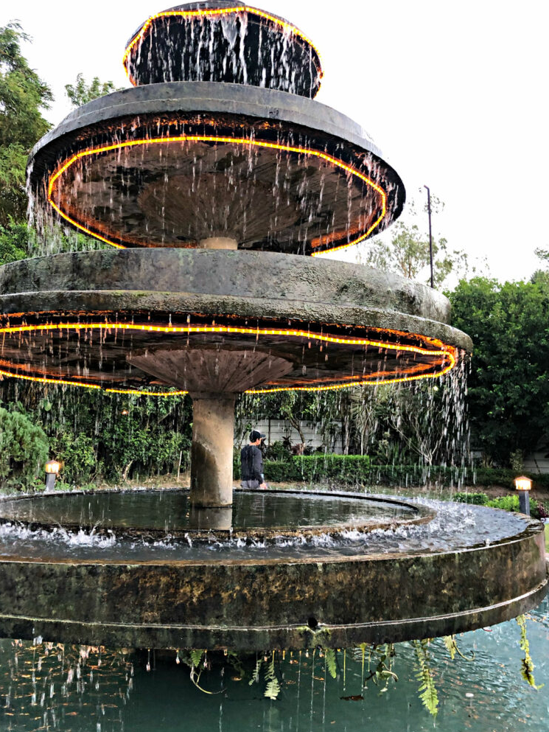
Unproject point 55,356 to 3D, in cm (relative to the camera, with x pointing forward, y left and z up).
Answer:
(711, 260, 11)

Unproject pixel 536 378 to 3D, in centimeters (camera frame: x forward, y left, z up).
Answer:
(2618, -1146, -55)

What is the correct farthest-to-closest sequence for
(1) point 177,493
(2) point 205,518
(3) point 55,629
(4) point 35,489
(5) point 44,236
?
(5) point 44,236
(4) point 35,489
(1) point 177,493
(2) point 205,518
(3) point 55,629

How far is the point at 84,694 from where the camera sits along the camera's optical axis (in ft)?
17.9

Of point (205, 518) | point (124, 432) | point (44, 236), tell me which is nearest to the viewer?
point (205, 518)

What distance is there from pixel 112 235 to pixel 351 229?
344 cm

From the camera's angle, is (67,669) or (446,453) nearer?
(67,669)

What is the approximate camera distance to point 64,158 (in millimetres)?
6305

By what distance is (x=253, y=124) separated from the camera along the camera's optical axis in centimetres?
568

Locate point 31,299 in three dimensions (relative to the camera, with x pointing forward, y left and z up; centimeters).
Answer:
(452, 184, 50)

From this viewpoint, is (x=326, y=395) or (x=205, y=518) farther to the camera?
(x=326, y=395)

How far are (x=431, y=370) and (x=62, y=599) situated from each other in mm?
5124

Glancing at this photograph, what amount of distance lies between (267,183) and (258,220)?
0.80m

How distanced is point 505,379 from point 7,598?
85.6 ft

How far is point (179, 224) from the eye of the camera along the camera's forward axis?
25.3 feet

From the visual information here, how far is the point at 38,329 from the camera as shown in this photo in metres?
5.06

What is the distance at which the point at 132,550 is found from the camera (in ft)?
14.5

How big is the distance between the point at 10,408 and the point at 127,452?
548 centimetres

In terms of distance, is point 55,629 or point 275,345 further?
point 275,345

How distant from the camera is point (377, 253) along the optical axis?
34123mm

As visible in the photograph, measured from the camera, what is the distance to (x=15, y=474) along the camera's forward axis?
13595mm

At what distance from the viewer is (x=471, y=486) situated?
26.7m

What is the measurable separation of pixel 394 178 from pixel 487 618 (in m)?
4.63
